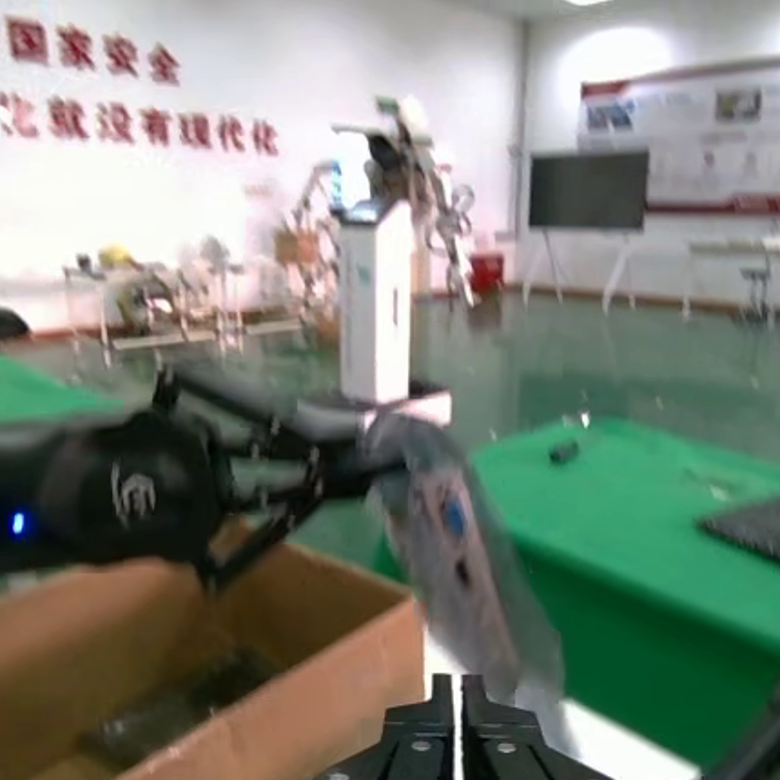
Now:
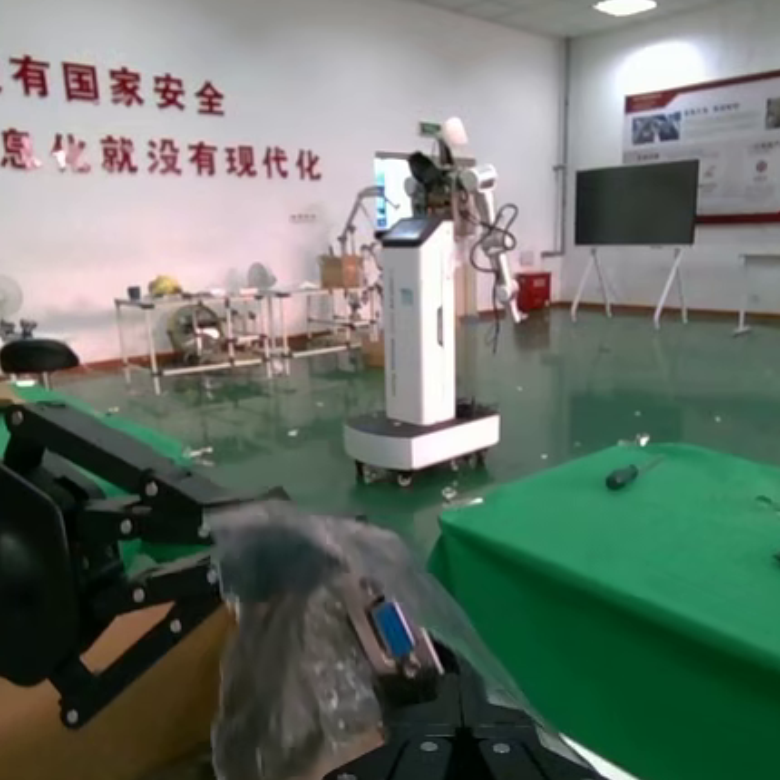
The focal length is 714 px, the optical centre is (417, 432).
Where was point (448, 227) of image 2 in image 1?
[406, 209]
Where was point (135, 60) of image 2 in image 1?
[86, 22]
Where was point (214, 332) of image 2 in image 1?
[166, 306]
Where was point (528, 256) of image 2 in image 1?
[482, 238]
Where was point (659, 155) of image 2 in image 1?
[612, 143]
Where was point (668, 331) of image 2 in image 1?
[616, 316]
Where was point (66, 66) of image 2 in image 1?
[12, 23]
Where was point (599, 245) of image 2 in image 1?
[552, 230]
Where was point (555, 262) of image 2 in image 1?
[509, 245]
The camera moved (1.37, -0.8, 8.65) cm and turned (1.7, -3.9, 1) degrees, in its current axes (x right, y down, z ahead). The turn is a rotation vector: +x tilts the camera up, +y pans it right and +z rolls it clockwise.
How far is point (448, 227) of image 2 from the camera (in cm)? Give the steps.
Same point in image 1: (406, 209)
Lens distortion: small
With the camera's turn undone = (406, 209) rotated by (-1.7, 3.9, -1) degrees = (451, 232)
Shift in y = 232 - 227 = 5 px, too small to triangulate
Estimated depth ≈ 312.0 cm
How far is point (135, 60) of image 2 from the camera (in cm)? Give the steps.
Same point in image 1: (86, 22)
Lens distortion: small
With the camera's turn undone = (86, 22) rotated by (-1.7, 3.9, -1) degrees = (141, 66)
Shift in x = 141 - 135 = 6 px, too small to triangulate
Estimated depth ≈ 542.8 cm
